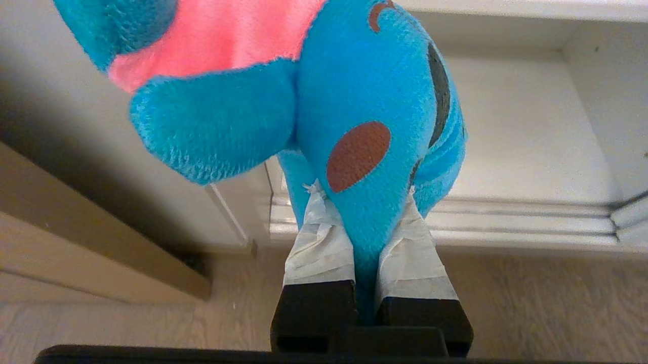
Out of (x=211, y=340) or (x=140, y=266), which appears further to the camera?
(x=211, y=340)

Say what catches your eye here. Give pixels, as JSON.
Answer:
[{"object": "fuzzy blue toy", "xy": [364, 100]}]

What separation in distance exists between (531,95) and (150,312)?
3.478ft

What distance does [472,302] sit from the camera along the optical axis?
2.303 ft

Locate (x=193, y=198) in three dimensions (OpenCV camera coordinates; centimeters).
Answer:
(-18.9, 1.9, 48.5)

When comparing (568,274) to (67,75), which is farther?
(568,274)

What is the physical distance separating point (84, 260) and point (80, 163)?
0.370ft

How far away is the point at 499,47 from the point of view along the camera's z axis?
3.062 ft

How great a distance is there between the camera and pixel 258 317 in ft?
2.225

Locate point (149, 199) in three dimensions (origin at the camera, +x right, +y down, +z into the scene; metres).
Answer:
(-0.253, 0.021, 0.481)

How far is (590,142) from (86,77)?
1016 millimetres

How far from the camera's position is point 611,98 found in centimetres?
78.2

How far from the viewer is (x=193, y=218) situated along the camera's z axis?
0.549 metres

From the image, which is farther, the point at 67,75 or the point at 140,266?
the point at 140,266

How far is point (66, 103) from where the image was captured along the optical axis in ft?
0.960

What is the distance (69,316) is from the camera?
67.2cm

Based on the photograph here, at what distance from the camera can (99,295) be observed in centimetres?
57.2

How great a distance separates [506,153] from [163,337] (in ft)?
2.816
